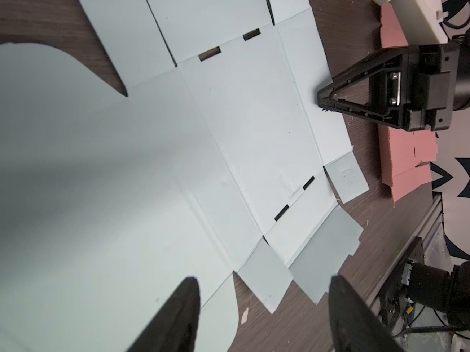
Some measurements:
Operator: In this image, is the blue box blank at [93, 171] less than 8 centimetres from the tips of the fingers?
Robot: no
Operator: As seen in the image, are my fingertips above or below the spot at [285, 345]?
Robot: above
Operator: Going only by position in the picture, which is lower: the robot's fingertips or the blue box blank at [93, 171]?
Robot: the robot's fingertips
